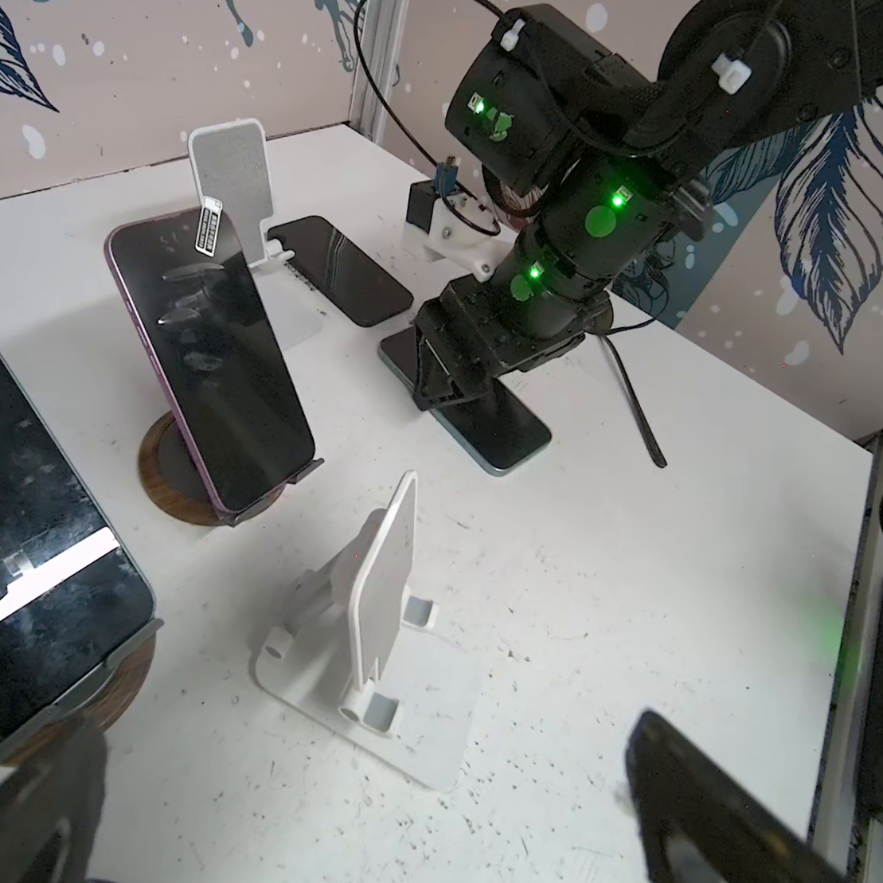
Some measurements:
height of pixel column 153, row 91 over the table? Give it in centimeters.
approx. 4.9 centimetres
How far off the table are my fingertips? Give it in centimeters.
approx. 18.2 centimetres
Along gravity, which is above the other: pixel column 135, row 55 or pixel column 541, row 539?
pixel column 135, row 55
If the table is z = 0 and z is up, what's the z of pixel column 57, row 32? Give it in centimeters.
approx. 10.2 centimetres
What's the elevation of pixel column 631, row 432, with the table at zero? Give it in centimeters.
approx. 0.0 centimetres
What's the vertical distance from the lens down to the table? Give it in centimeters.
approx. 28.4 centimetres
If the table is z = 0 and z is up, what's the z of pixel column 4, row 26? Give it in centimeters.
approx. 10.8 centimetres
